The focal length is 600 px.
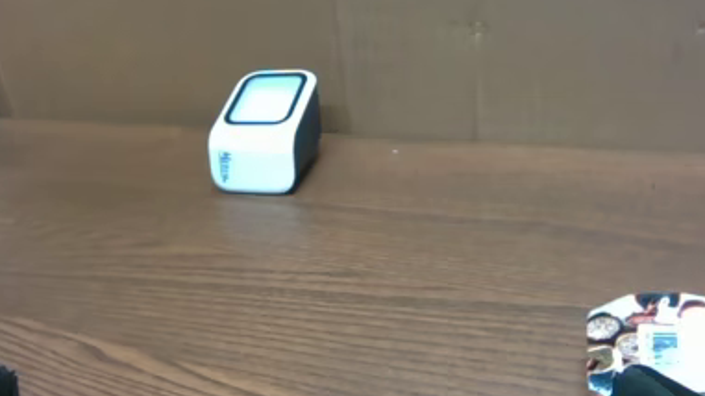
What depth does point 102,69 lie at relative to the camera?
84.1 cm

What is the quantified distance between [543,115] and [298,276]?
0.31 metres

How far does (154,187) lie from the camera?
62.2 cm

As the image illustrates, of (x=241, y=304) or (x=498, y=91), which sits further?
(x=498, y=91)

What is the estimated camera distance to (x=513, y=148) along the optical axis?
610 mm

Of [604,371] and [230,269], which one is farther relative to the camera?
[230,269]

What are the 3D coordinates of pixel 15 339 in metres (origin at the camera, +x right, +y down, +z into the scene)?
(-0.238, 0.100, 0.416)

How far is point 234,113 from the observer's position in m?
0.59

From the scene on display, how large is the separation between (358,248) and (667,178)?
274 mm

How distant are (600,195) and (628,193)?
2.2 centimetres

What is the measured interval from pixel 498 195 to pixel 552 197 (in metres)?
0.04

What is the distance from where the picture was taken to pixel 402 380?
349 millimetres

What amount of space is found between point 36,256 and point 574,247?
0.45 m

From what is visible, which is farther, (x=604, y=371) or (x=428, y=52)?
(x=428, y=52)

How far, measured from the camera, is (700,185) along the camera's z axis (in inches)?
19.86

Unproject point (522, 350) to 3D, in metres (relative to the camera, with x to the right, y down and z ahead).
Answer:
(0.099, 0.089, 0.361)

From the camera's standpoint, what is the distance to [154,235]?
52.8 cm

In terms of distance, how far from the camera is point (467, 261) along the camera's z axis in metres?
0.45

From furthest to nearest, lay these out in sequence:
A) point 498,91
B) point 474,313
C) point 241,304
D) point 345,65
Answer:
point 345,65 → point 498,91 → point 241,304 → point 474,313

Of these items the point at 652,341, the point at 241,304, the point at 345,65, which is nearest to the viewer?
the point at 652,341

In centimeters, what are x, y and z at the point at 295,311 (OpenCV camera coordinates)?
(-4.0, 7.8, 41.4)

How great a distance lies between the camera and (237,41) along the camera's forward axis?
0.71 metres

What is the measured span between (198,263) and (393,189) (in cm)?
18.9
